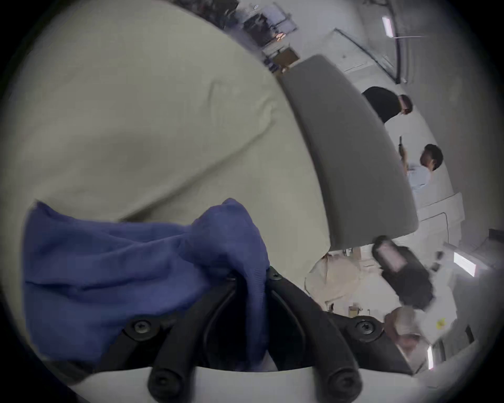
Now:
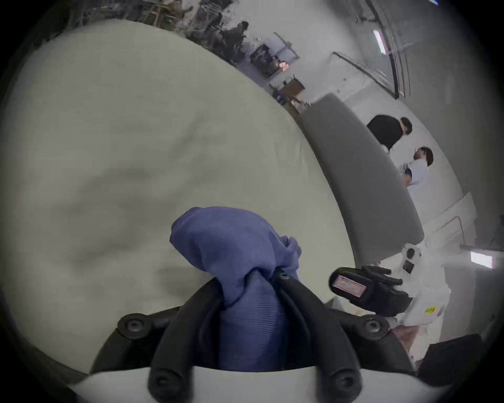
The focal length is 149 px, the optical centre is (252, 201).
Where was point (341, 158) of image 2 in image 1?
[324, 119]
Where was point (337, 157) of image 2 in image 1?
[318, 117]
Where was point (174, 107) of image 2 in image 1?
out of view
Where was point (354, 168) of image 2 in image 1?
[339, 131]
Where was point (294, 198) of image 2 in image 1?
[224, 142]
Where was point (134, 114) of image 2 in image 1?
out of view
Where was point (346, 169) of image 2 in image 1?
[328, 131]
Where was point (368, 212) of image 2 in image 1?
[352, 185]
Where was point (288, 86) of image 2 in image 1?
[281, 55]
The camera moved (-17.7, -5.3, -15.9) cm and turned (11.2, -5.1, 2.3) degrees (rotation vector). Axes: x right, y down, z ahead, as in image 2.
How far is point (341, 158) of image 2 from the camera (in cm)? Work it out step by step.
In image 1: (324, 119)
Lens distortion: too large to triangulate
Estimated depth ≈ 97.3 cm
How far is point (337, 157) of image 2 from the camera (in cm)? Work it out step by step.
In image 1: (318, 117)
Lens distortion: too large to triangulate
Estimated depth ≈ 100.1 cm
